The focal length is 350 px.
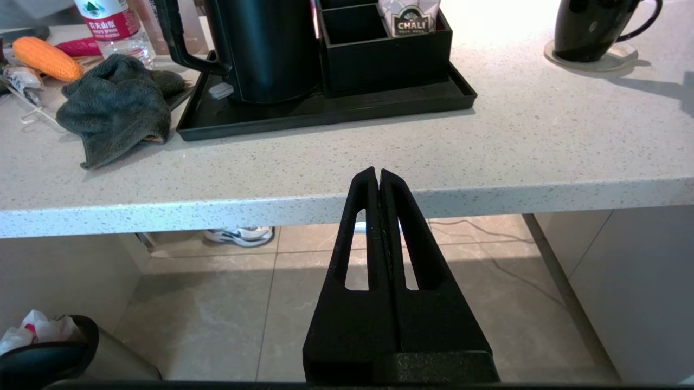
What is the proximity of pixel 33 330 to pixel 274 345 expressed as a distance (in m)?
0.63

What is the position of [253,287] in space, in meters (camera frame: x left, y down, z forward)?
(0.354, 0.334, 1.321)

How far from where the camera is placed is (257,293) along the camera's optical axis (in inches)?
51.39

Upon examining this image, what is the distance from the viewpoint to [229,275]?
1.37 meters

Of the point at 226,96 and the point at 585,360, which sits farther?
the point at 585,360

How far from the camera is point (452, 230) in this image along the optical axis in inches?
55.56

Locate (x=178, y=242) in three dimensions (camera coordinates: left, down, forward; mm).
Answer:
(718, 186, 1490)

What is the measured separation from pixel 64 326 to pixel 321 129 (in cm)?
86.6

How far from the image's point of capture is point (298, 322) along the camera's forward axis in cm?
121.1

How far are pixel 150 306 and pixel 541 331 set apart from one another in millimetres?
1359

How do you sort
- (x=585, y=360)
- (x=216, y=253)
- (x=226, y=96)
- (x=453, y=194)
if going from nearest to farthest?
(x=453, y=194)
(x=226, y=96)
(x=585, y=360)
(x=216, y=253)

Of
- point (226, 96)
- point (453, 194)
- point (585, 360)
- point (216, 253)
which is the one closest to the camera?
point (453, 194)

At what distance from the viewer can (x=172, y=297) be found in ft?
4.31

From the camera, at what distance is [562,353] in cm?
105.3

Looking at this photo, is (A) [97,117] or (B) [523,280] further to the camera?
(B) [523,280]

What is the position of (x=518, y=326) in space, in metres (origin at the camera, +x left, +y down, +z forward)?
(-0.549, 0.412, 1.125)

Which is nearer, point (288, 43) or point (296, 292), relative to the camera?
point (288, 43)

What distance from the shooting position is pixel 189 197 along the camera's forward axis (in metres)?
0.35

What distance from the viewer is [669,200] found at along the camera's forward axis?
33.9 centimetres

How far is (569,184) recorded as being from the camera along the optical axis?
329mm

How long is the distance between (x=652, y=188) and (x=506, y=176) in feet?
0.45

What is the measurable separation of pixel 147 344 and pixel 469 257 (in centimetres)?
118.2

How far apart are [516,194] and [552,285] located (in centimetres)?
108.7
